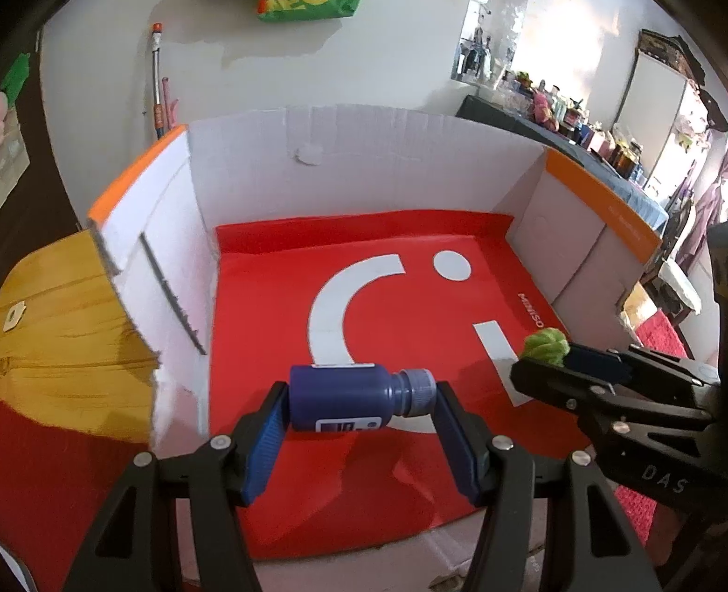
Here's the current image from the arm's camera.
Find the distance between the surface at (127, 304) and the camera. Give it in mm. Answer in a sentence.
The range from the camera to the surface at (127, 304) is 74 millimetres.
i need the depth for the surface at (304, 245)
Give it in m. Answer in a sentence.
Relative to the camera, the surface at (304, 245) sits at a depth of 0.210 metres.
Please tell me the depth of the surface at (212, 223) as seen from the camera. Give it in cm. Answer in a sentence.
The surface at (212, 223) is at a depth of 17.6 centimetres.
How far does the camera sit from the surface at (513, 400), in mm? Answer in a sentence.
The surface at (513, 400) sits 148 millimetres from the camera.
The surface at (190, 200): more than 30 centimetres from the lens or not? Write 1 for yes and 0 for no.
0
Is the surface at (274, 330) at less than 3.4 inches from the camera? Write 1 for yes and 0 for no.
0
